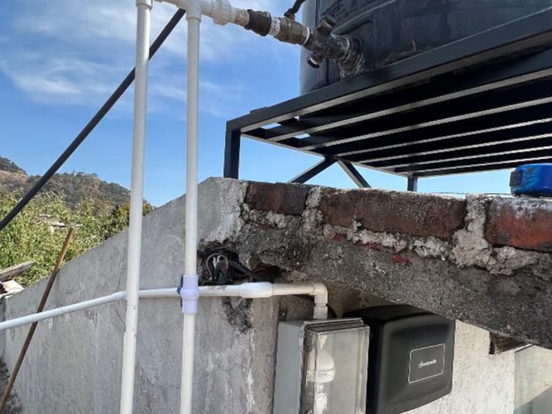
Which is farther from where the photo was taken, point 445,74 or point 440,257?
point 445,74

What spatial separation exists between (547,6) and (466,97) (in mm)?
375

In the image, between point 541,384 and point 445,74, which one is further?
point 541,384

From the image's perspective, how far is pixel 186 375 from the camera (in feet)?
3.93

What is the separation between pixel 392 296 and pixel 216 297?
742 mm

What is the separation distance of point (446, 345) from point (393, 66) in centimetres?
109

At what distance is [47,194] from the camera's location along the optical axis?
1324 centimetres

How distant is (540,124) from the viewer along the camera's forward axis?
5.34 ft

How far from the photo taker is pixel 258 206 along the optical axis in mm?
1405

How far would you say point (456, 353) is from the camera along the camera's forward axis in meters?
1.87

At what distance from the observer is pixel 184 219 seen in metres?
1.66

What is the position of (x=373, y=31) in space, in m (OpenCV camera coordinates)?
(0.37, -0.66, 1.52)

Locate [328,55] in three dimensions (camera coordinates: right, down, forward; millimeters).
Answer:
(196, -558, 1509)

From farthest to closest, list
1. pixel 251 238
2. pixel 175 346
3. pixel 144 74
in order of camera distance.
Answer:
pixel 175 346 → pixel 251 238 → pixel 144 74

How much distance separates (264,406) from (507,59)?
1304 mm

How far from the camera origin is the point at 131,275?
1.11 metres

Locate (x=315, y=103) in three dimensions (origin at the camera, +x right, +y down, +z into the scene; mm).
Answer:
(159, -412, 1633)

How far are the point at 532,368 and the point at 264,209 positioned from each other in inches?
94.2

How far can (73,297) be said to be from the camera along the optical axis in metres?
2.73

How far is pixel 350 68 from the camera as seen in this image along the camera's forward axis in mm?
1566

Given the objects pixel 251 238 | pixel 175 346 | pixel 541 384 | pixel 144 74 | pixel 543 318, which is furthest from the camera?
pixel 541 384

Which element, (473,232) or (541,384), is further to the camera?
(541,384)

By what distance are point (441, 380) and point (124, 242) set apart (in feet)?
5.26
